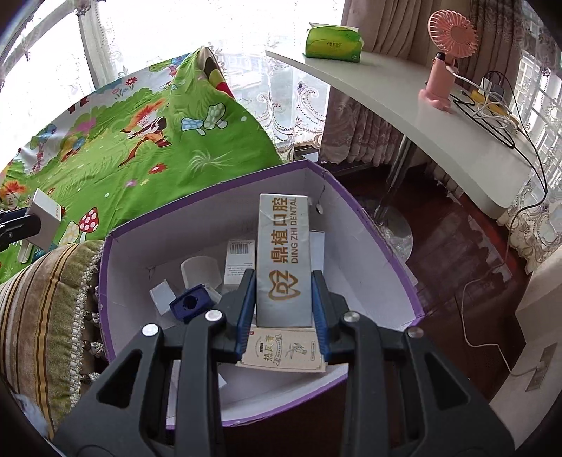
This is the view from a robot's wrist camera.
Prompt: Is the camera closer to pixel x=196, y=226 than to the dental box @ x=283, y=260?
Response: No.

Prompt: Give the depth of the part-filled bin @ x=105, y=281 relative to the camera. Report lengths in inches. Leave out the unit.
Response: 7.3

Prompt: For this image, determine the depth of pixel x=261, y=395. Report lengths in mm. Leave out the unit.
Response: 199

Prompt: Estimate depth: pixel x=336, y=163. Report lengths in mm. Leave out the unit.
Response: 1070

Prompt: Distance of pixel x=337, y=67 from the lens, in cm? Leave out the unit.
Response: 34.4

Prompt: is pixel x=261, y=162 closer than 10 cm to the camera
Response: No.

